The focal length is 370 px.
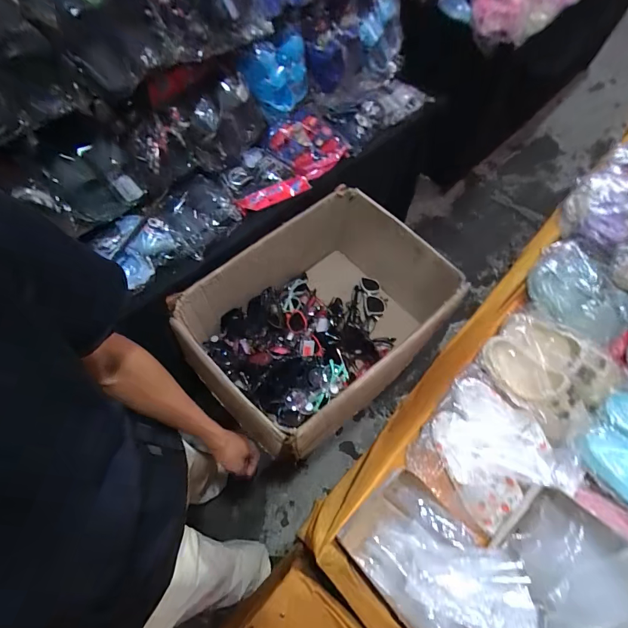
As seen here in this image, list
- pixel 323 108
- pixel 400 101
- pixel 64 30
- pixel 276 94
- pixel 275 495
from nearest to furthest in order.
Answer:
pixel 64 30 → pixel 276 94 → pixel 323 108 → pixel 400 101 → pixel 275 495

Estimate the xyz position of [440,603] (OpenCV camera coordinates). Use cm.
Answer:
(17.4, 39.7, 50.3)

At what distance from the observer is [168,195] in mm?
885

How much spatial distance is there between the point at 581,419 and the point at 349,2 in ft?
3.56

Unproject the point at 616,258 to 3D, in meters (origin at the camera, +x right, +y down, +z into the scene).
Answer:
(0.646, -0.118, 0.784)

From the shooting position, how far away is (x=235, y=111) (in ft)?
2.72

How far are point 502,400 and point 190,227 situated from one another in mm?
755

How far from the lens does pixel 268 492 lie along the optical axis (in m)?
1.29

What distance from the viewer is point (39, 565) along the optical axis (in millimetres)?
273

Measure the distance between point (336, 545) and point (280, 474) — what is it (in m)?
0.76

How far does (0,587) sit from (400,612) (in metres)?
0.50

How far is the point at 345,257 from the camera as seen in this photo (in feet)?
3.56

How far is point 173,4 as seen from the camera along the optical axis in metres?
0.60

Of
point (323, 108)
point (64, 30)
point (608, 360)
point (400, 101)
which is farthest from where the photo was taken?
point (400, 101)

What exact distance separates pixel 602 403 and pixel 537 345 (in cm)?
16.8

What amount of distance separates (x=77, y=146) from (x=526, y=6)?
1520 mm

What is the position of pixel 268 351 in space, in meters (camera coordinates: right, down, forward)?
(-0.098, 0.082, 0.799)

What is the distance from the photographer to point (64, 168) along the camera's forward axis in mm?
691

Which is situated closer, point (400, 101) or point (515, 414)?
point (515, 414)

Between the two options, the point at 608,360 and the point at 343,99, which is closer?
the point at 608,360

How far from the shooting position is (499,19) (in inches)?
49.30

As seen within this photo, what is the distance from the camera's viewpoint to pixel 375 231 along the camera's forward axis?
0.95 meters

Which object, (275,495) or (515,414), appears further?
(275,495)
